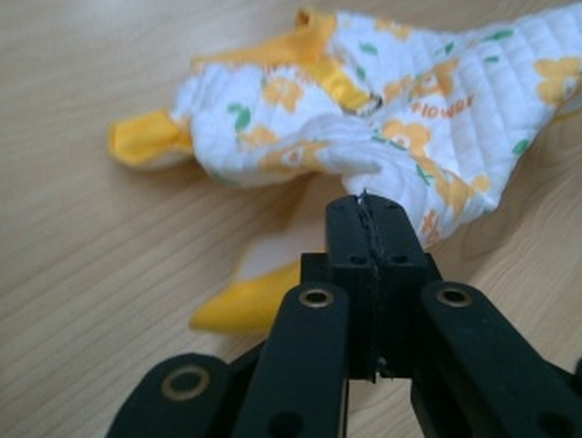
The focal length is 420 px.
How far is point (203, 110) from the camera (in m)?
0.215
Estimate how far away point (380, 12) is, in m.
0.352
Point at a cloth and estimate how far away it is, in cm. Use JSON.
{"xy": [270, 114], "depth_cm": 21.9}
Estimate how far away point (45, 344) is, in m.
0.166
